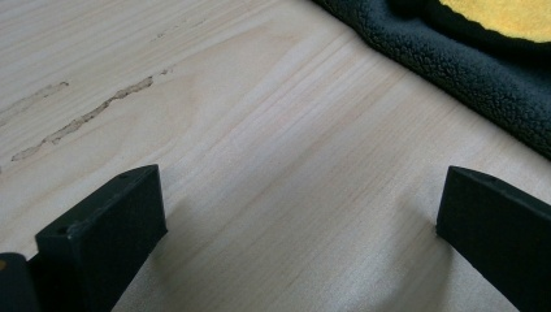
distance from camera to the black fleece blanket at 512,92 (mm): 111
